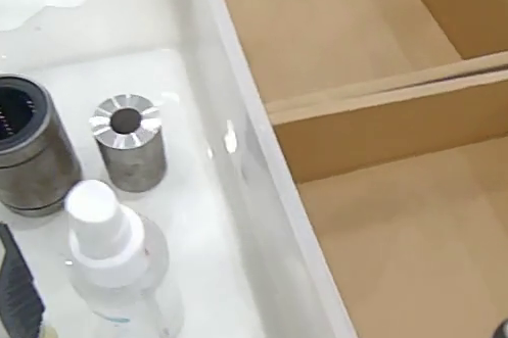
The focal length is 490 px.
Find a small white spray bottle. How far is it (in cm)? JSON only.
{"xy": [121, 251], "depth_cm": 16.9}
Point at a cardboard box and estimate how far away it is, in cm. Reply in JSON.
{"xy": [466, 87], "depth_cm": 29.4}
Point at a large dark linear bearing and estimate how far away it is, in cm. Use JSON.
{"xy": [2, 121], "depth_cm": 27.2}
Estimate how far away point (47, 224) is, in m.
0.294
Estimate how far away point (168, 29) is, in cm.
35.9
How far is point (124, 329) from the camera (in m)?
0.222
